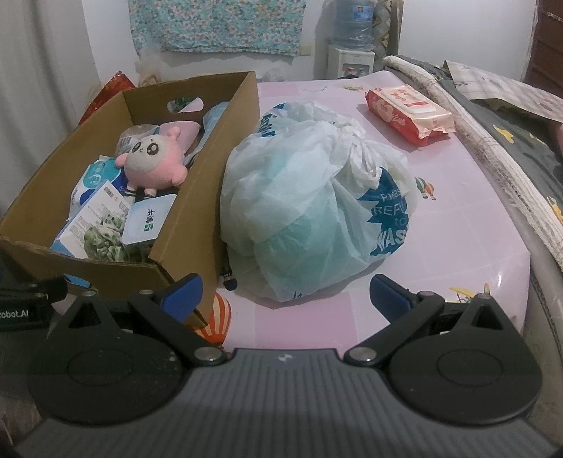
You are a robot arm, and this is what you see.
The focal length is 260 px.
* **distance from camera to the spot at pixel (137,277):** 6.4 in.
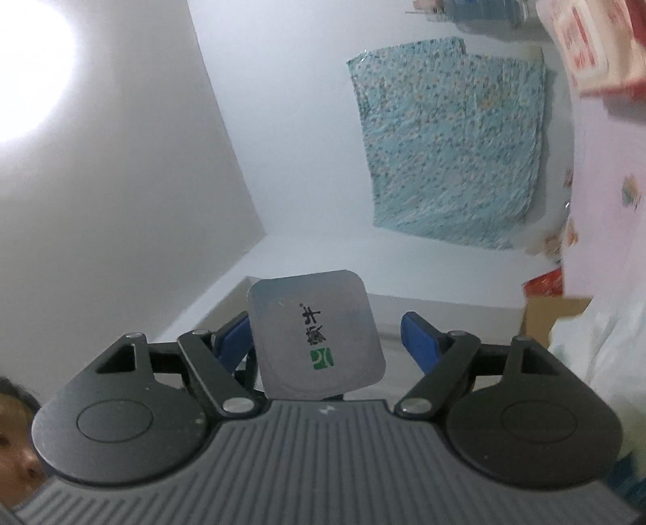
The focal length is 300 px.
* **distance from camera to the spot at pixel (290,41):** 65.4 in.
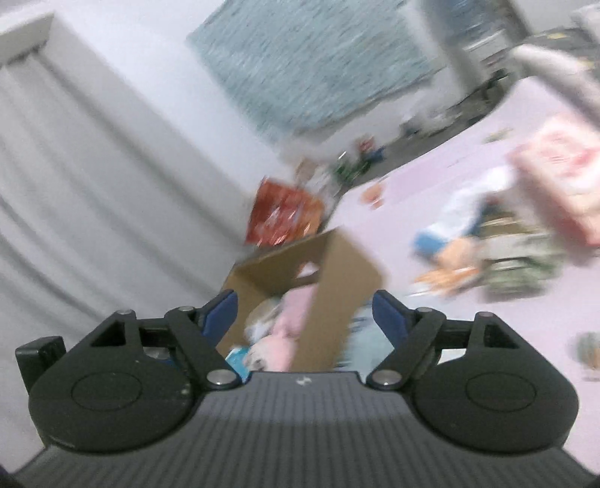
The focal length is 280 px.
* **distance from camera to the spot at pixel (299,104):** 68.4 in.
